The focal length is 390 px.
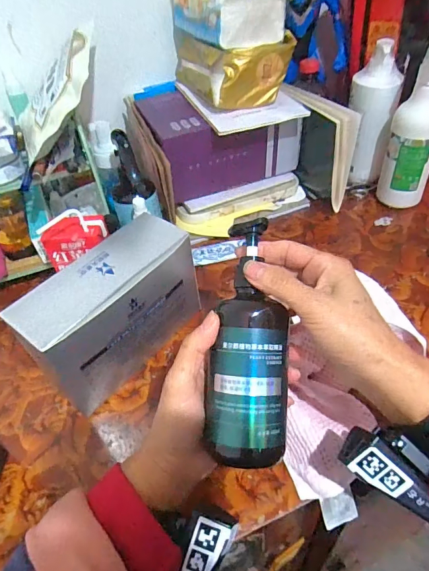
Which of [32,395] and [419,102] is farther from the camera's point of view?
[419,102]

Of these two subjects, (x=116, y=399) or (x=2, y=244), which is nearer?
(x=116, y=399)

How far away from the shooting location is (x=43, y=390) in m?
0.42

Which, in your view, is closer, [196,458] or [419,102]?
[196,458]

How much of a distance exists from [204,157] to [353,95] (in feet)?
0.77

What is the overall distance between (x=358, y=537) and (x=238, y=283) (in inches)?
48.08

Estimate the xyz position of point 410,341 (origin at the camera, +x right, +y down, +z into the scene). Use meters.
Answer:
(0.190, 0.055, 0.378)

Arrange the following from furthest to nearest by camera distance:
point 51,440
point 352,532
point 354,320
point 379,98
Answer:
point 352,532
point 379,98
point 51,440
point 354,320

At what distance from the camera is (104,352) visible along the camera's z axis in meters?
0.36

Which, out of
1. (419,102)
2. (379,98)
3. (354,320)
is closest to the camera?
(354,320)

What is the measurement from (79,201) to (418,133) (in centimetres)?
47.7

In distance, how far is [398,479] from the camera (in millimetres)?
259

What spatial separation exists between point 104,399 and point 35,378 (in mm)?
97

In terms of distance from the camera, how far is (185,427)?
0.28 metres

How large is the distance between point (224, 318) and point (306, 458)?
0.15 metres

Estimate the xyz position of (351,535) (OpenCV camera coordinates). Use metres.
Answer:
(0.412, 0.754, 1.176)

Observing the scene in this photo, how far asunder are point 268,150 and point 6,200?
1.208 ft

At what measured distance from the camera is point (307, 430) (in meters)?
0.34

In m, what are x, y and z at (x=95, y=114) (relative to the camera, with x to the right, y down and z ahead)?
(-0.183, -0.263, 0.600)

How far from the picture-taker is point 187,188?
544mm

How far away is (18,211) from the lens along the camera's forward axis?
53.1 cm

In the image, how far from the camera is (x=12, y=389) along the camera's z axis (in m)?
0.42

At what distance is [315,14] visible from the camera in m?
0.57
